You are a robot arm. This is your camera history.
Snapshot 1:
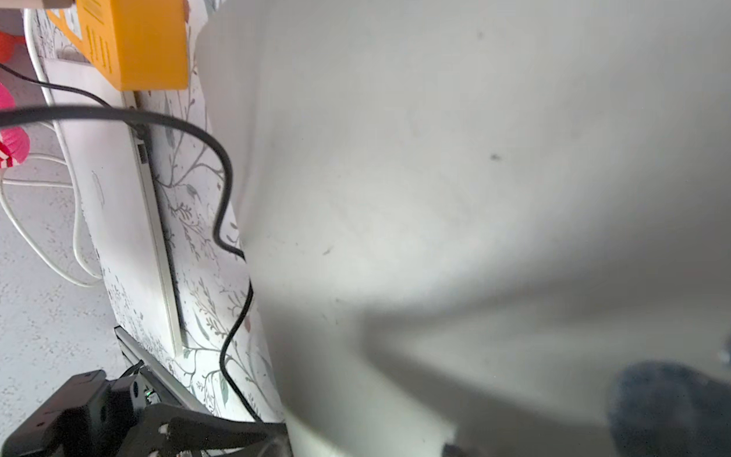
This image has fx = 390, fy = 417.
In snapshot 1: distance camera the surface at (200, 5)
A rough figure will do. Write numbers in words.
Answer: Seventeen centimetres.
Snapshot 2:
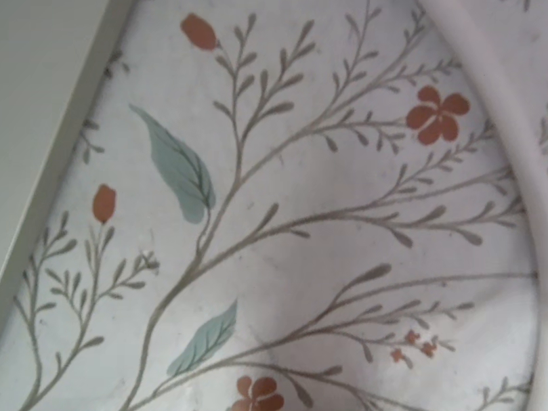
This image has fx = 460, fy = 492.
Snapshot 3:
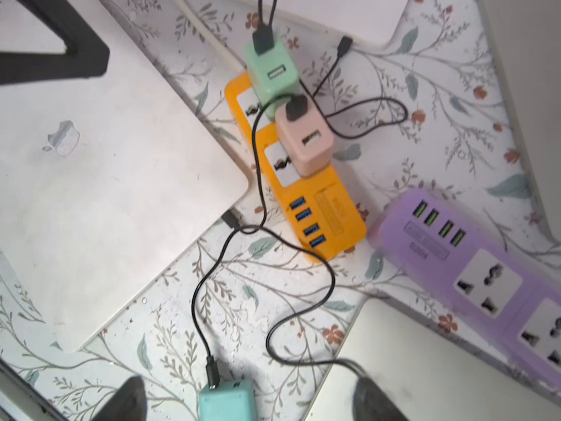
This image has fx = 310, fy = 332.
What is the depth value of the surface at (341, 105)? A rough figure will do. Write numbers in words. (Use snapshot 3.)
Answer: Twenty-nine centimetres.
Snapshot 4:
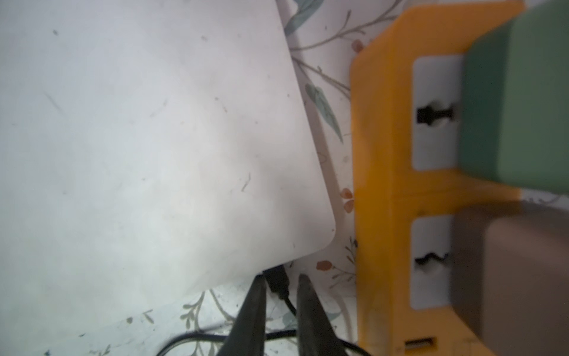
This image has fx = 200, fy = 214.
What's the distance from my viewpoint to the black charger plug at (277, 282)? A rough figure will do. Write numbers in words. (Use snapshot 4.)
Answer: Nine centimetres.
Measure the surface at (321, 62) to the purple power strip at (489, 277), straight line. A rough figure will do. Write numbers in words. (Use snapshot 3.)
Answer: Twenty-one centimetres.
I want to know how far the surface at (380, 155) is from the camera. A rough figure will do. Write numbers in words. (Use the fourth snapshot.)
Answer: Seven centimetres.
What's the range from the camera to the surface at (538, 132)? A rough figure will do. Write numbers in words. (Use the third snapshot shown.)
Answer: Twenty-six centimetres.
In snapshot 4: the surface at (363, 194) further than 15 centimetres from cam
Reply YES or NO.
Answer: NO.
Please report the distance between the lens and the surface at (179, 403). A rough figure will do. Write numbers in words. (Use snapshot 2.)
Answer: Fourteen centimetres.
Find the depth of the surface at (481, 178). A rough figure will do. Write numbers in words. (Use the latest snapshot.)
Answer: Six centimetres.
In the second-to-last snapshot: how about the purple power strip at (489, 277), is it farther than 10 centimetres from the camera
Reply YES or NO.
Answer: YES.
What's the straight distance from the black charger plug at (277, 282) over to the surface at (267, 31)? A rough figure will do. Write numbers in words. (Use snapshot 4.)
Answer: Ten centimetres.
